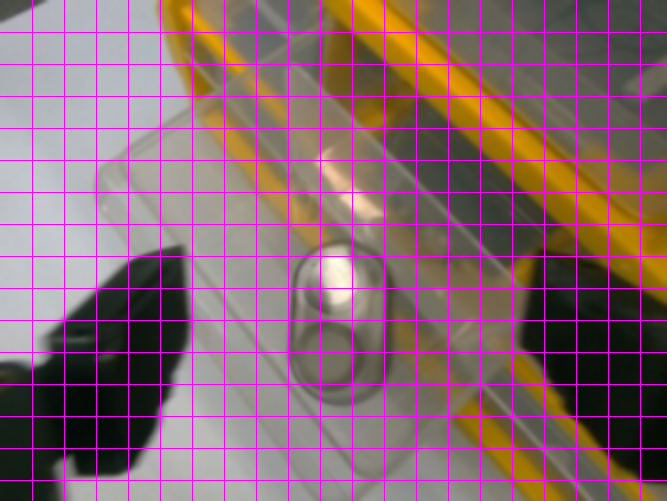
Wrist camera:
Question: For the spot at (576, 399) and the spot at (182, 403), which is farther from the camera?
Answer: spot at (182, 403)

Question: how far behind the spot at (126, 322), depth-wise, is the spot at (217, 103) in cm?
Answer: 7.9

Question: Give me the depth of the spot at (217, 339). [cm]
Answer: 12.7

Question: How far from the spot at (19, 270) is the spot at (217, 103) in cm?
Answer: 26.3

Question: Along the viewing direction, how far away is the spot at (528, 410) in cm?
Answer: 21.6

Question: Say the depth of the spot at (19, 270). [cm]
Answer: 31.6

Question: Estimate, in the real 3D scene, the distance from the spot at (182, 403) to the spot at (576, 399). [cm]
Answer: 26.9

